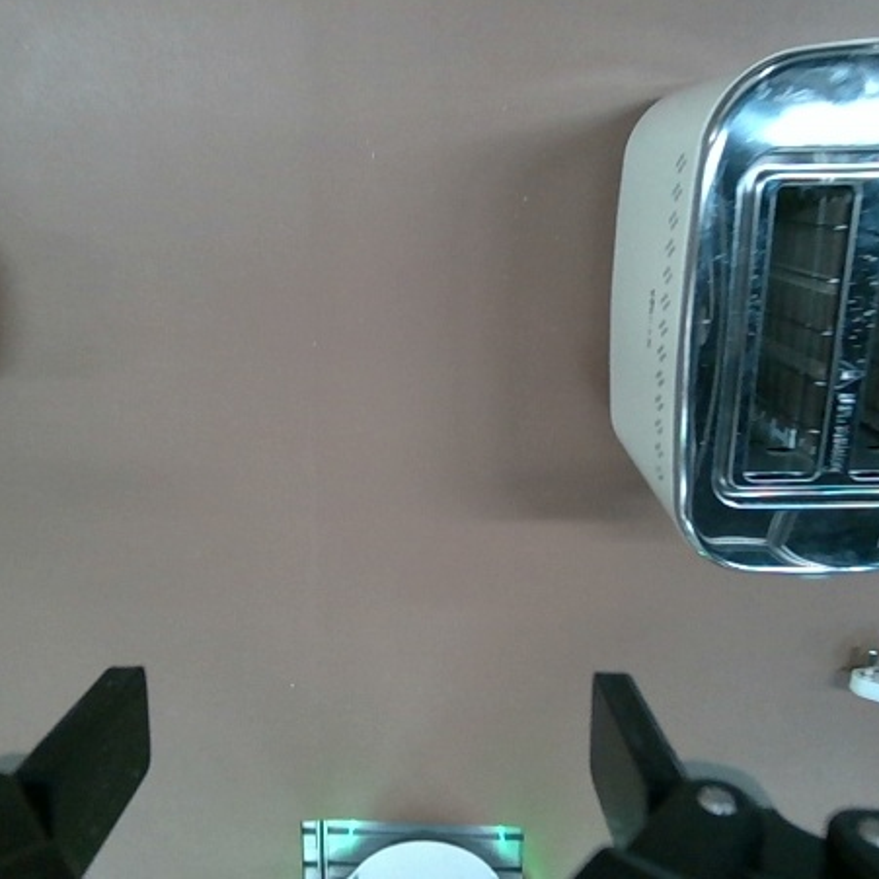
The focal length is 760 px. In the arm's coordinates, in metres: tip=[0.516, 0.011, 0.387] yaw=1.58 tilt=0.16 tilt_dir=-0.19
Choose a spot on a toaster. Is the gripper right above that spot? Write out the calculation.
Toaster: pixel (831, 211)
Where the gripper would land: (422, 353)
Gap right in the image ≈ 0.197 m
Gap up in the image ≈ 0.098 m
Image right, in the arm's axes = (cos(yaw), sin(yaw)) = (cos(1.58), sin(1.58)) = (-0.009, 1.000)
Image up, in the arm's axes = (-sin(yaw), cos(yaw)) = (-1.000, -0.009)
Move = gap right × image right + gap up × image up = 0.197 × (-0.009, 1.000) + 0.098 × (-1.000, -0.009) = (-0.100, 0.196) m
Target = tip + move = (0.516, 0.011) + (-0.100, 0.196) = (0.416, 0.207) m
Distance to move = √((-0.100)² + 0.196²) = 0.220 m
Lined up (within 0.02 m)? 0.220 ≥ 0.02, so no
